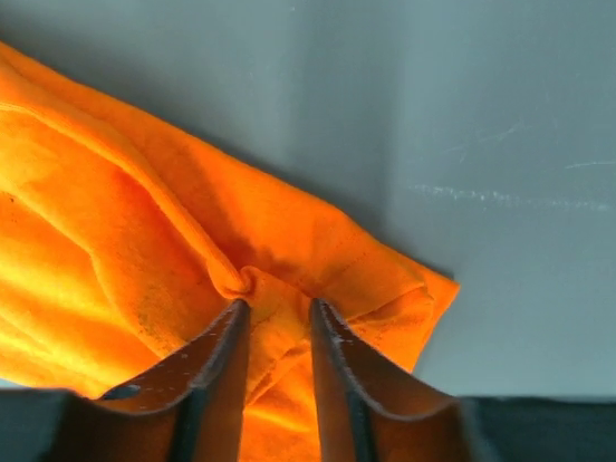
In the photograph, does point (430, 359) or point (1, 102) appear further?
point (430, 359)

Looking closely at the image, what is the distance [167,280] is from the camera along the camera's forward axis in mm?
139

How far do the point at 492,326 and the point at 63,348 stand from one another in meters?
0.16

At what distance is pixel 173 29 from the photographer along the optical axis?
0.415ft

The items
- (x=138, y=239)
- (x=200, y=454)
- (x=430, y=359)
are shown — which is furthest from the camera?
(x=430, y=359)

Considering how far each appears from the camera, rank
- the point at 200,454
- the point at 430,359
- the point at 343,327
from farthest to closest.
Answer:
the point at 430,359 > the point at 343,327 > the point at 200,454

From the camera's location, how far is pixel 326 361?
101 mm

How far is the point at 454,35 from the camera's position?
11.7cm

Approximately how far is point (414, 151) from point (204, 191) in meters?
0.07

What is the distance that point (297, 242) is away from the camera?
0.14m

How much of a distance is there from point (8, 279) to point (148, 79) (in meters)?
0.09

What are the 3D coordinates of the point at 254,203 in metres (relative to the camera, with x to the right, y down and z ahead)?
(-0.017, -0.008, 0.137)

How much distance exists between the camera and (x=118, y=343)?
159 millimetres

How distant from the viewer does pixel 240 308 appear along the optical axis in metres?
0.13

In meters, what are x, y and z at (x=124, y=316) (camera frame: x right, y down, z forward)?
(-0.059, 0.028, 0.138)

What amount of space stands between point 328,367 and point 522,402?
0.07m

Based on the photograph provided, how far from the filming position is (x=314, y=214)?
0.447ft

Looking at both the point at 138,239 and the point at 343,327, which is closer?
the point at 343,327

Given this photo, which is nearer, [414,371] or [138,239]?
[138,239]

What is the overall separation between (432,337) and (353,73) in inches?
3.60

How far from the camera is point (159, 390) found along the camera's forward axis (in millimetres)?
72

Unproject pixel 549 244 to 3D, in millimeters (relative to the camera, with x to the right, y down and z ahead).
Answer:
(73, 4, 134)

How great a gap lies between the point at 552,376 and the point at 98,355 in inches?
6.45
